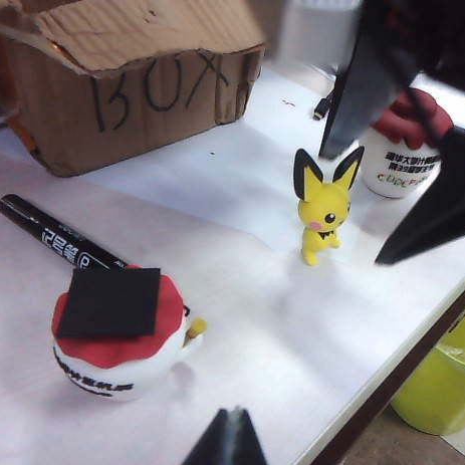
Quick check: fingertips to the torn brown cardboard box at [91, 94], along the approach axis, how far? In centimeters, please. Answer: 24.2
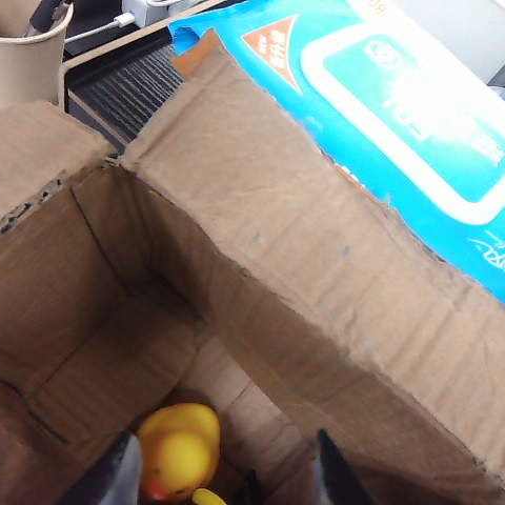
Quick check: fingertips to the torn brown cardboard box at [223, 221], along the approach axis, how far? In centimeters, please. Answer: 8.8
